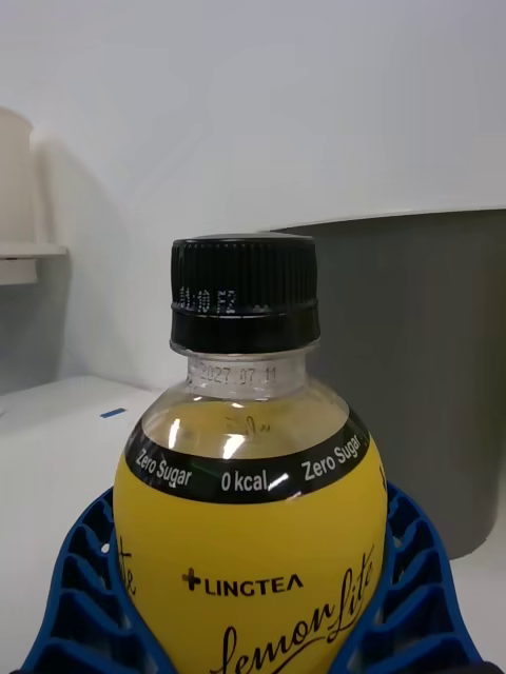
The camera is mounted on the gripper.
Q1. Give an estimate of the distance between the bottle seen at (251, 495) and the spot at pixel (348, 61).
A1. About 437 millimetres

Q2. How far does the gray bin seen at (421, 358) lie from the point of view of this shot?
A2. About 239 millimetres

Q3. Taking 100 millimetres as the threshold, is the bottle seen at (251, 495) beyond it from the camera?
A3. No

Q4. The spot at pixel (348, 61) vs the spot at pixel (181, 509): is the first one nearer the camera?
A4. No

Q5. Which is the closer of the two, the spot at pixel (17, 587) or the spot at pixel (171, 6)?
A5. The spot at pixel (17, 587)

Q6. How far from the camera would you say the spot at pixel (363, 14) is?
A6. About 374 millimetres

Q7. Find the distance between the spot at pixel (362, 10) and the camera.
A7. About 373 millimetres

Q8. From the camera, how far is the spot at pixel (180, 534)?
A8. About 86 millimetres

